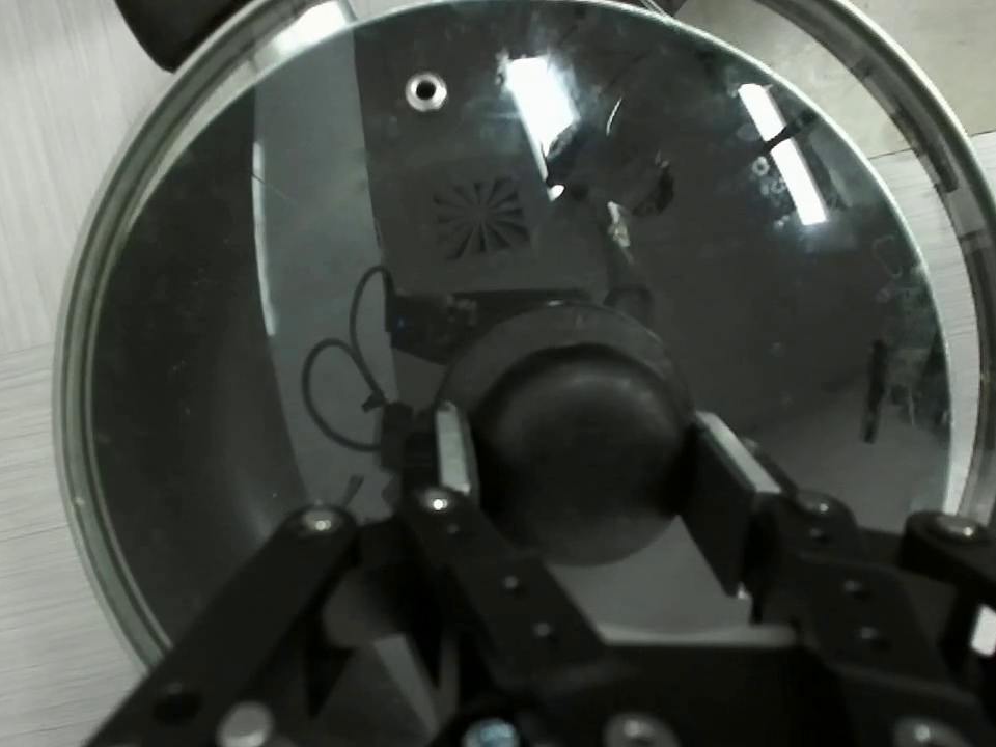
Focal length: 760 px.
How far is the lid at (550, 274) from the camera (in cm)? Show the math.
Real size ~ 26.4 cm
Endpoints: (60, 354), (992, 203)
Apparent size = sqrt((992 - 60)**2 + (354 - 203)**2) = 944 px
Depth = focal length * real size / apparent size = 760 * 26.4 / 944 = 21.3 cm
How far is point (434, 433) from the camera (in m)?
0.157
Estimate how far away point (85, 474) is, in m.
0.226
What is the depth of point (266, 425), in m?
0.223
